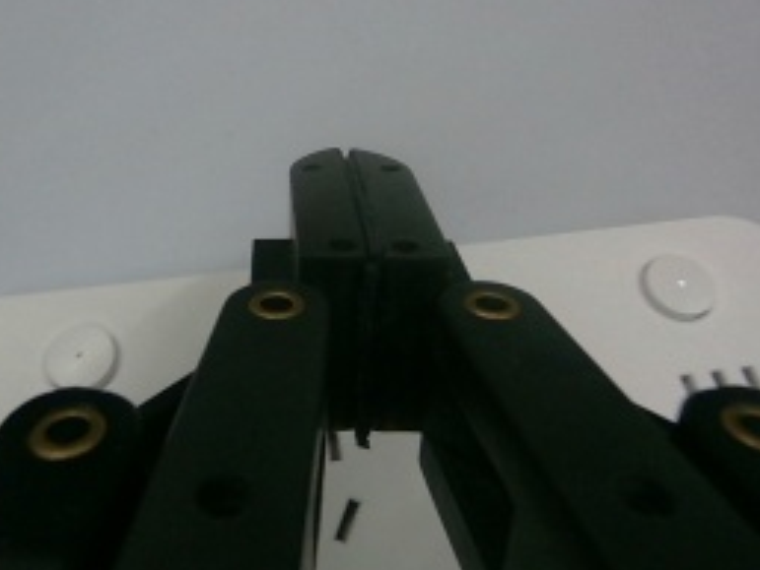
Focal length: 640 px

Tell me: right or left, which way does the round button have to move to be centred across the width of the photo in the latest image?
left
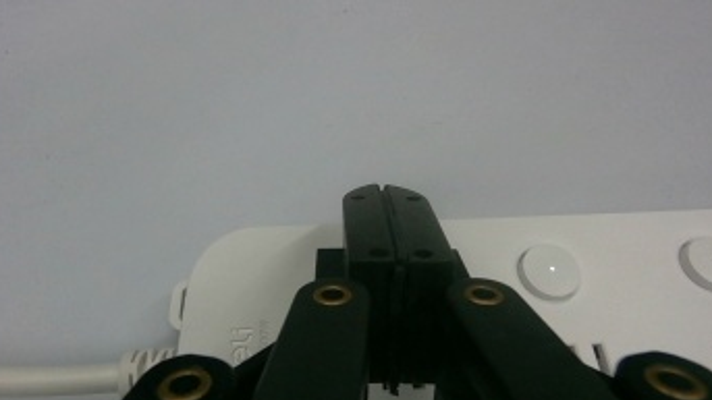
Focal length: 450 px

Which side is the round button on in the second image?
right
